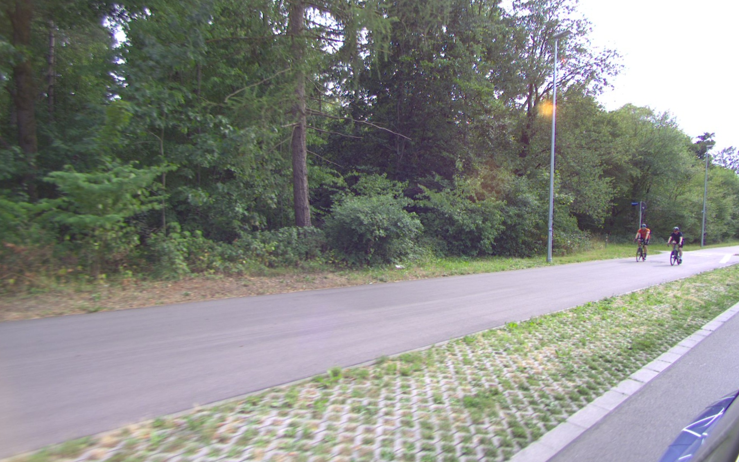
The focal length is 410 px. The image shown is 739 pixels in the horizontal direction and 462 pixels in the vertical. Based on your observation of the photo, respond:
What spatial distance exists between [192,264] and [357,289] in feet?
11.8

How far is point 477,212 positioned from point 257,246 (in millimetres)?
8651

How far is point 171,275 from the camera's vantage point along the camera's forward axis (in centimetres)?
826

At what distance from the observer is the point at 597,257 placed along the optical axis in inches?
726

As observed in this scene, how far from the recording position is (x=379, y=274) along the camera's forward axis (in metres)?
10.0

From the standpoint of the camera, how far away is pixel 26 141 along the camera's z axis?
12.5 m

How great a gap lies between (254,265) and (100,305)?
3.41 meters

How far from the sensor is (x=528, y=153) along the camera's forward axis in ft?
77.9

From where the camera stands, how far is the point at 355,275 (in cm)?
964

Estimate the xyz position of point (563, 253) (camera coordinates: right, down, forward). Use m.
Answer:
(9.00, 1.00, 18.83)

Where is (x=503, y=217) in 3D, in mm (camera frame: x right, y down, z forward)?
(4831, -466, 14661)

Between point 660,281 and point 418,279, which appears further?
point 660,281

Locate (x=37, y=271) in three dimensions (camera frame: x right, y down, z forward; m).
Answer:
(-6.08, 0.72, 7.44)

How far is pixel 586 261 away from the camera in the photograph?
16753 mm

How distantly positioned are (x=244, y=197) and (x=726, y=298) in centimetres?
1156

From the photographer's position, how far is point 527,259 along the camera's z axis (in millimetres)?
15803

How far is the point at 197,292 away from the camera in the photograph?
743 centimetres

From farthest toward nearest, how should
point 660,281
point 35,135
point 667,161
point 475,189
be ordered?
point 667,161 → point 475,189 → point 35,135 → point 660,281

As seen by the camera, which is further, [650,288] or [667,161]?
[667,161]

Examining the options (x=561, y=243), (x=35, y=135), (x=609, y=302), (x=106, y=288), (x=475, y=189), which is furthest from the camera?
(x=561, y=243)

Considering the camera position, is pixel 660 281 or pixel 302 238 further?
pixel 660 281

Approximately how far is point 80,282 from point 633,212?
4283 cm

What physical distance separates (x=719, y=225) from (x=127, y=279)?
5002cm
